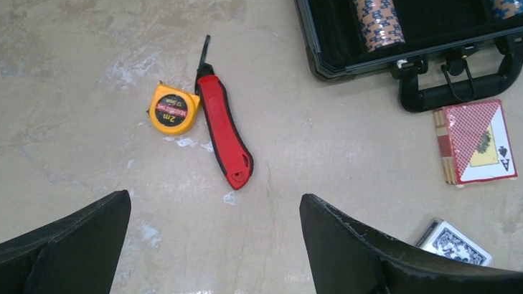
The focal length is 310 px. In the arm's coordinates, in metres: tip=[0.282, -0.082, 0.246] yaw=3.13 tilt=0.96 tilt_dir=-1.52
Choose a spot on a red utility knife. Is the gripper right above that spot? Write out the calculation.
Red utility knife: pixel (235, 160)
Spot straight below the gripper: (237, 189)
Error right in the image: about -0.001 m
Error up in the image: about 0.034 m
Image right, in the arm's axes = (cos(yaw), sin(yaw)) = (cos(3.13), sin(3.13)) = (-1.000, 0.012)
Image up, in the arm's axes = (-sin(yaw), cos(yaw)) = (-0.012, -1.000)
Move = error right * image right + error up * image up = -0.001 * (-1.000, 0.012) + 0.034 * (-0.012, -1.000) = (0.001, -0.034) m
Goal = tip + move = (0.282, -0.082) + (0.001, -0.034) = (0.283, -0.116) m
Length of the move = sqrt(0.001^2 + (-0.034)^2) = 0.034 m
Lined up (within 0.02 m)? 0.034 >= 0.02, so no
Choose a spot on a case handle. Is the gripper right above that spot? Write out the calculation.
Case handle: pixel (482, 87)
Spot straight below the gripper: (237, 189)
Error right in the image: about 0.283 m
Error up in the image: about 0.118 m
Image right, in the arm's axes = (cos(yaw), sin(yaw)) = (cos(3.13), sin(3.13)) = (-1.000, 0.012)
Image up, in the arm's axes = (-sin(yaw), cos(yaw)) = (-0.012, -1.000)
Move = error right * image right + error up * image up = 0.283 * (-1.000, 0.012) + 0.118 * (-0.012, -1.000) = (-0.284, -0.115) m
Goal = tip + move = (0.282, -0.082) + (-0.284, -0.115) = (-0.002, -0.197) m
Length of the move = sqrt((-0.284)^2 + (-0.115)^2) = 0.306 m
Lined up (within 0.02 m)? 0.306 >= 0.02, so no
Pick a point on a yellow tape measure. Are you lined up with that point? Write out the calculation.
Yellow tape measure: pixel (173, 106)
Spot straight below the gripper: (237, 189)
Error right in the image: about -0.076 m
Error up in the image: about 0.099 m
Image right, in the arm's axes = (cos(yaw), sin(yaw)) = (cos(3.13), sin(3.13)) = (-1.000, 0.012)
Image up, in the arm's axes = (-sin(yaw), cos(yaw)) = (-0.012, -1.000)
Move = error right * image right + error up * image up = -0.076 * (-1.000, 0.012) + 0.099 * (-0.012, -1.000) = (0.075, -0.100) m
Goal = tip + move = (0.282, -0.082) + (0.075, -0.100) = (0.357, -0.182) m
Length of the move = sqrt(0.075^2 + (-0.100)^2) = 0.125 m
Lined up (within 0.02 m)? 0.125 >= 0.02, so no
